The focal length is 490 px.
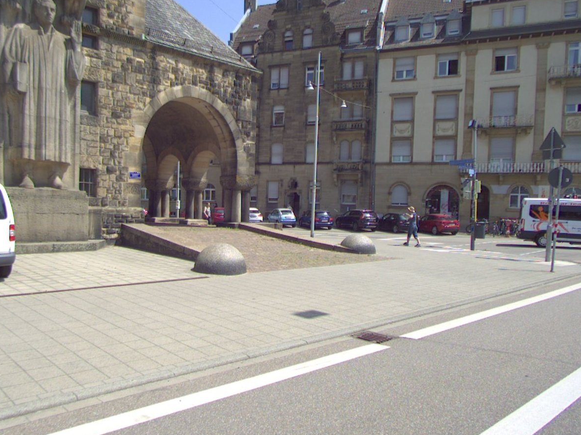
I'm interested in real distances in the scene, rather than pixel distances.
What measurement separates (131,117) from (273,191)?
32.8 m

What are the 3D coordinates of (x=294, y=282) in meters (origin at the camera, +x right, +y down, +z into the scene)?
(0.07, 1.30, 10.23)

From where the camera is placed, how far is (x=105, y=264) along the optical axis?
11.3 m

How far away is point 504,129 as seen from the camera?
42.5m

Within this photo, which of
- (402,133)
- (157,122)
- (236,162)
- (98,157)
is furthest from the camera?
(402,133)

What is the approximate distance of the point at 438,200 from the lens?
5124 centimetres

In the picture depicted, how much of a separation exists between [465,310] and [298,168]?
39447 mm

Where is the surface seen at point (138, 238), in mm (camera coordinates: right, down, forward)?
(-4754, 650, 14845)

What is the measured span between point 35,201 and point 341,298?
30.6 ft

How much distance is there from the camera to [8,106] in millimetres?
13004

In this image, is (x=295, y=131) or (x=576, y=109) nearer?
(x=576, y=109)

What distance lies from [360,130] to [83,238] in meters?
34.7

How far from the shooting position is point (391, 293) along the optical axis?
384 inches

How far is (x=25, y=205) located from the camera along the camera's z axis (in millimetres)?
12906

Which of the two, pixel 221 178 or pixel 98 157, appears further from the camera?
pixel 221 178

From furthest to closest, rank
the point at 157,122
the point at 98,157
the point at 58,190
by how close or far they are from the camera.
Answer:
1. the point at 157,122
2. the point at 98,157
3. the point at 58,190

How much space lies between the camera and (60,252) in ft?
42.0

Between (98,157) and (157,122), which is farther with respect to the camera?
(157,122)

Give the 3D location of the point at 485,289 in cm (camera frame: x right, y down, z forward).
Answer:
(403, 146, 1088)

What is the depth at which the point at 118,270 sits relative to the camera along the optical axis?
10391 millimetres

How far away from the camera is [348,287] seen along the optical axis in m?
10.0

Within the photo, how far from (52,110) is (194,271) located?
675cm

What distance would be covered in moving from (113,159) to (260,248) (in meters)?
5.60
